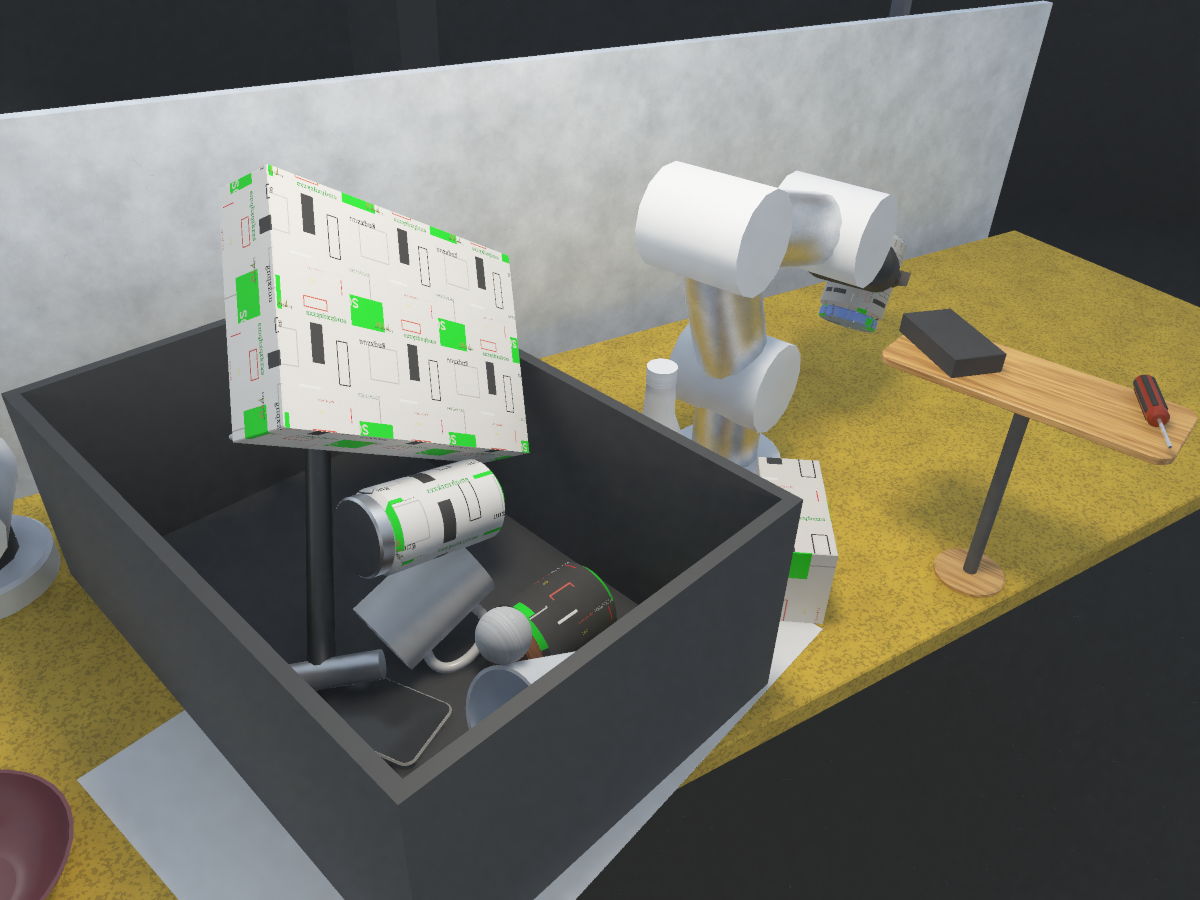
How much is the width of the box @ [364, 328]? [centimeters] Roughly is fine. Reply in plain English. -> I'd say 21 centimeters.
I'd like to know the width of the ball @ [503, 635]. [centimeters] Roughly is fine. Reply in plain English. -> The ball @ [503, 635]: about 4 centimeters.
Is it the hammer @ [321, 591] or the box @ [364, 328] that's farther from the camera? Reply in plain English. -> The hammer sits farther back.
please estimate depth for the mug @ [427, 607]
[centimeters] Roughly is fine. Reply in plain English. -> Maybe 85 centimeters.
